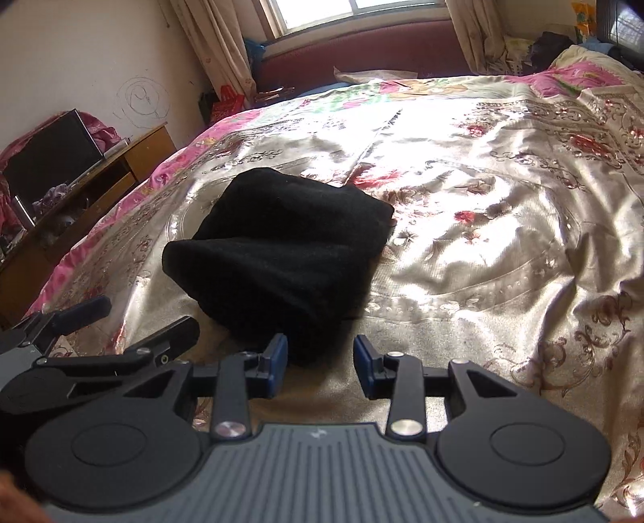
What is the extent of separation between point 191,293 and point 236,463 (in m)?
0.271

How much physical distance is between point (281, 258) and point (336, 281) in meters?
0.053

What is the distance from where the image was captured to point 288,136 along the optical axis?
2.410 ft

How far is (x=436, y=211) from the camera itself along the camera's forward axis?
36.3 centimetres

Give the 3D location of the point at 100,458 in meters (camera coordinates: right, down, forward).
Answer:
(-0.043, 0.037, 0.038)

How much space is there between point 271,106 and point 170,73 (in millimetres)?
1490

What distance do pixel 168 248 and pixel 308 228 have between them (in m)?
0.148

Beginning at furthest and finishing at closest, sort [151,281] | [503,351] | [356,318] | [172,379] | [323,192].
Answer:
1. [151,281]
2. [323,192]
3. [356,318]
4. [503,351]
5. [172,379]

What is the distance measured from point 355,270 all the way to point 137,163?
1.540 m

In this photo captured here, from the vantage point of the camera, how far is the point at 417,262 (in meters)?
0.306

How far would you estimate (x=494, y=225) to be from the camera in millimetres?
309

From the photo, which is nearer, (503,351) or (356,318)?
(503,351)

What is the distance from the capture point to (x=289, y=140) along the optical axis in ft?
2.334

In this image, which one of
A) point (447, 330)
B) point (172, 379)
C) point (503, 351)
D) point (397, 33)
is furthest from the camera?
point (397, 33)

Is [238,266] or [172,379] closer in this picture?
[172,379]

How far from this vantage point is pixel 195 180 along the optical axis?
64.2 cm

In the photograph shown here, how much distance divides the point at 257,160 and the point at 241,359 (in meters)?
0.671

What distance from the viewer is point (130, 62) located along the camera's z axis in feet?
4.906

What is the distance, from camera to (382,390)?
89 mm

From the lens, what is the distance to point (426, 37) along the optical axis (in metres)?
1.454

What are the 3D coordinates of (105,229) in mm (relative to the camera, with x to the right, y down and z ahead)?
(-645, -126, 730)

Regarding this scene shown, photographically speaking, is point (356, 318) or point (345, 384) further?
point (356, 318)

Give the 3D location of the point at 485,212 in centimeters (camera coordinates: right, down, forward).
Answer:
(21.2, -7.4, 33.3)
